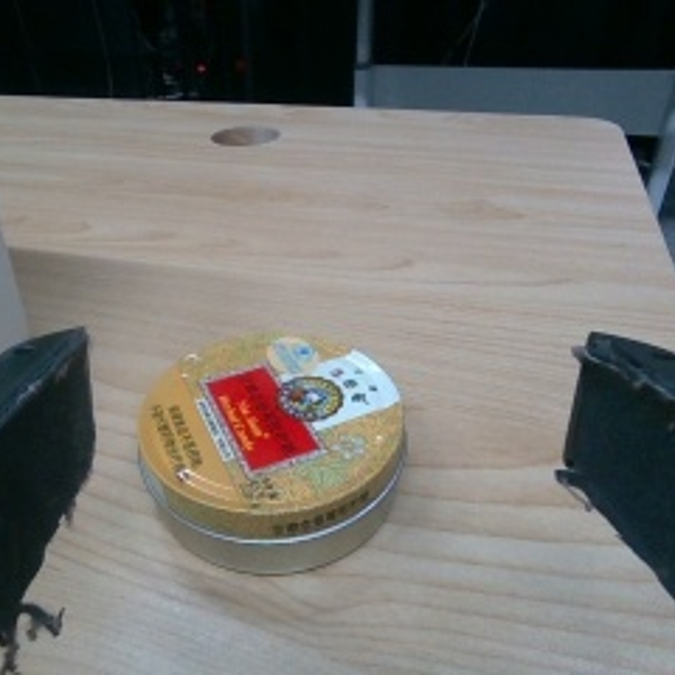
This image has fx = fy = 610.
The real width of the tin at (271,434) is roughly 7cm.
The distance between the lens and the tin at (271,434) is 16cm.
